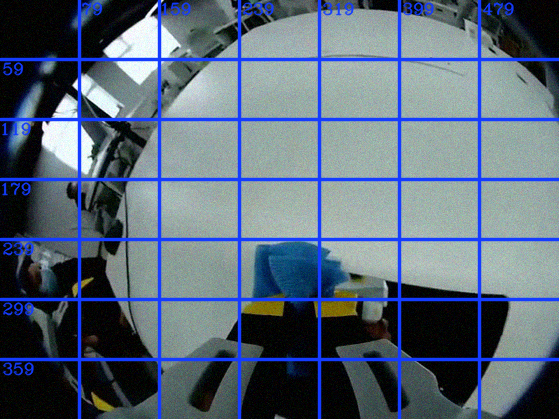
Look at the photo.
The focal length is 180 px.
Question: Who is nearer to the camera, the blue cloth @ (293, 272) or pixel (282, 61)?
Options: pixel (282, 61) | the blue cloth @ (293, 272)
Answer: the blue cloth @ (293, 272)

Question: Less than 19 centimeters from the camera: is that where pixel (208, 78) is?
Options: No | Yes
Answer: No

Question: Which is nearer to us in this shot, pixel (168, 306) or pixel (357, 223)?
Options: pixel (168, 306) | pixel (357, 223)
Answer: pixel (357, 223)

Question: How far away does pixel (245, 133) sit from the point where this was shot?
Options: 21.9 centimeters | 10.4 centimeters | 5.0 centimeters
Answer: 21.9 centimeters

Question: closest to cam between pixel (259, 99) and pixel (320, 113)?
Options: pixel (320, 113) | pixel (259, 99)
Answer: pixel (320, 113)

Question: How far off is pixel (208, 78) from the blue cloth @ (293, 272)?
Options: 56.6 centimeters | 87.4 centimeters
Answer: 56.6 centimeters

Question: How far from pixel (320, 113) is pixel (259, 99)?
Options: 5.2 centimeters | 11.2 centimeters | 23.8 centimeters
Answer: 11.2 centimeters

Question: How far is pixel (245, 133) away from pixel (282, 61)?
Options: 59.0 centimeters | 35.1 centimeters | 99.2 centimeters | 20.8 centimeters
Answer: 20.8 centimeters

